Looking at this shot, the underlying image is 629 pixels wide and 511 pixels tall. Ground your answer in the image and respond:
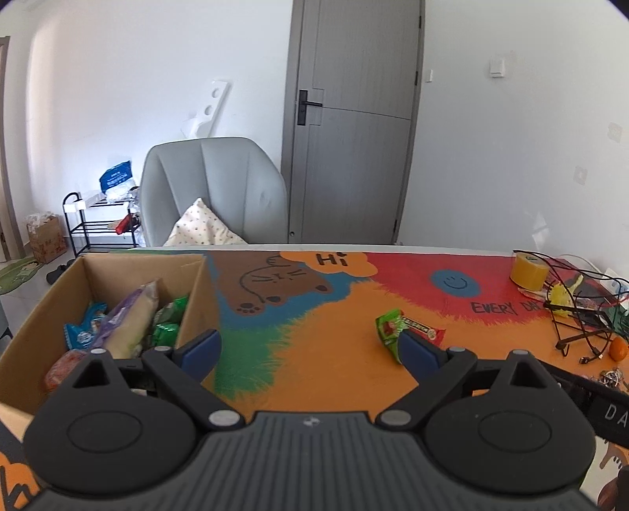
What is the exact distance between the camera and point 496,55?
825 millimetres

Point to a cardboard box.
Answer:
(199, 293)

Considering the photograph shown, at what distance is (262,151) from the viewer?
2.954ft

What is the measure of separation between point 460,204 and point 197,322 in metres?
1.41

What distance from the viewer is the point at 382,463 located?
0.04m

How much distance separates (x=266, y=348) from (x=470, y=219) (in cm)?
124.6

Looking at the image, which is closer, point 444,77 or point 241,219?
point 241,219

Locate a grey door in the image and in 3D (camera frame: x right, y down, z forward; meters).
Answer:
(351,118), at (0.263, -0.919, 1.683)

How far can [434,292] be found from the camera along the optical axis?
426 millimetres

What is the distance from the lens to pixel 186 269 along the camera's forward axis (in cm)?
27.6

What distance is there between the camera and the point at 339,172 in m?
1.86

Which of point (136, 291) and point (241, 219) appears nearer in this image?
point (136, 291)

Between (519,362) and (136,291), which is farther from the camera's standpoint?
(136,291)

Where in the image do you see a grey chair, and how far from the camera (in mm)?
(214, 189), 868 mm

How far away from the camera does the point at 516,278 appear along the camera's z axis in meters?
0.46

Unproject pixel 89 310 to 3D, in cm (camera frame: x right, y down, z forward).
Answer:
(-24.2, 5.2, 25.2)

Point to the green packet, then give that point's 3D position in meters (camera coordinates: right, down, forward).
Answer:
[387,329], at (0.085, 0.073, 0.310)

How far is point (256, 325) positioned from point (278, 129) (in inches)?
63.86

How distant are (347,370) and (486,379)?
21.9 cm

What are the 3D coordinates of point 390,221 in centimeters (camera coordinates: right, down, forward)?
(58.3, -30.7, 206.6)

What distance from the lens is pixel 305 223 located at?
6.625 ft
